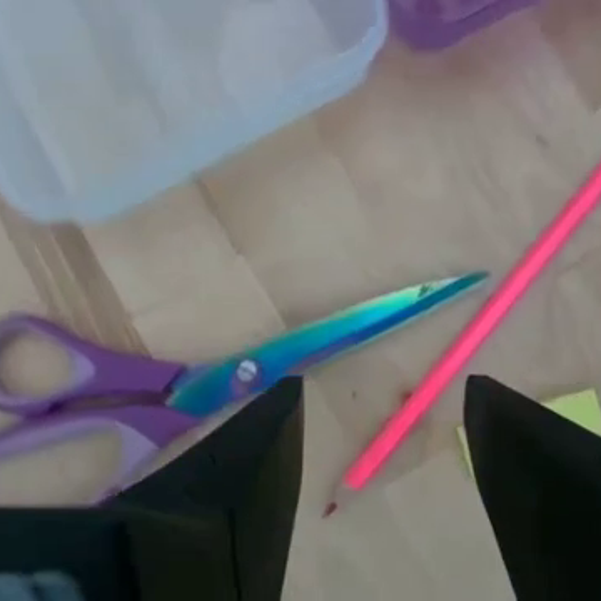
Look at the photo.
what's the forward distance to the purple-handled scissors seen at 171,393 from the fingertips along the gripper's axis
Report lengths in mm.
The fingertips would draw even with the purple-handled scissors seen at 171,393 after a forward move of 73 millimetres.

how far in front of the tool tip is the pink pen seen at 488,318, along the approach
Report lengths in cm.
The pink pen seen at 488,318 lies ahead of the gripper tips, along the gripper axis, by 8.7 centimetres.

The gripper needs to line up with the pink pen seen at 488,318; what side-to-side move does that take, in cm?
Relative to the jaws, the side-to-side position of the pink pen seen at 488,318 is 4.6 centimetres right.

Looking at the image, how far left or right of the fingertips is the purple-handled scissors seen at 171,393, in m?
The side offset from the fingertips to the purple-handled scissors seen at 171,393 works out to 0.068 metres left.

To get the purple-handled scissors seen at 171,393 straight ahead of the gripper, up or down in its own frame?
In the gripper frame, the vertical direction toward the purple-handled scissors seen at 171,393 is down.

